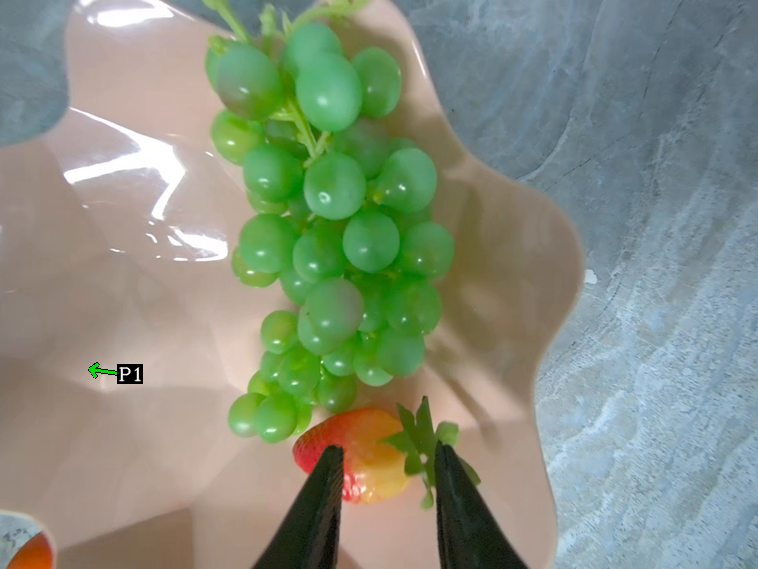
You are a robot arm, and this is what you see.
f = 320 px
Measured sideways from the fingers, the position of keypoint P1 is 143 millimeters to the left.
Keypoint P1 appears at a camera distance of 156 millimeters.
